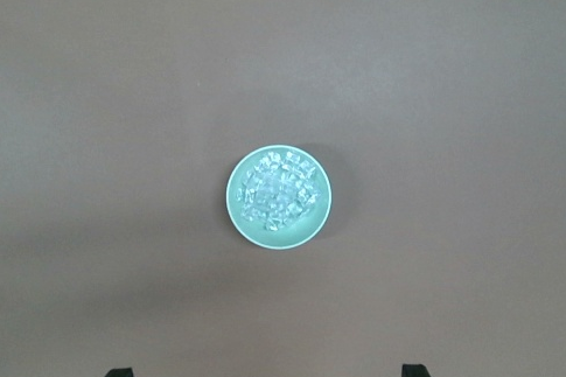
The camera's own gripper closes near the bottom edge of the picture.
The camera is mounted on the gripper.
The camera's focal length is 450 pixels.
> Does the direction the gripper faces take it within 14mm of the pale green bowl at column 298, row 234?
No
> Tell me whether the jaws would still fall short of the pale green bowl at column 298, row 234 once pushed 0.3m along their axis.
Yes
